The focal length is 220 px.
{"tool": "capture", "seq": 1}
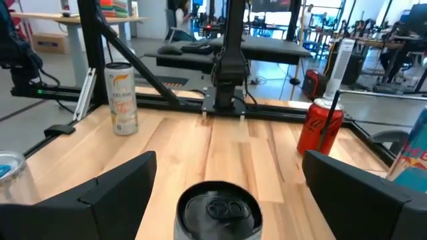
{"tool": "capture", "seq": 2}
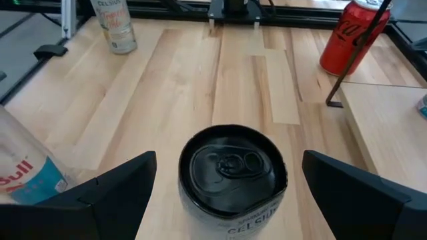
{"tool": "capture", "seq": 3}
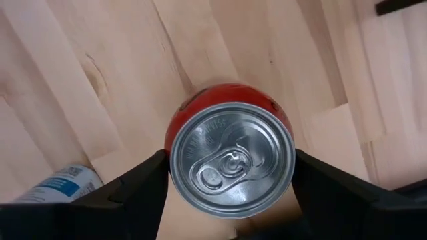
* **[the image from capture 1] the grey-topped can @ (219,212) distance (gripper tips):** 4.7 cm
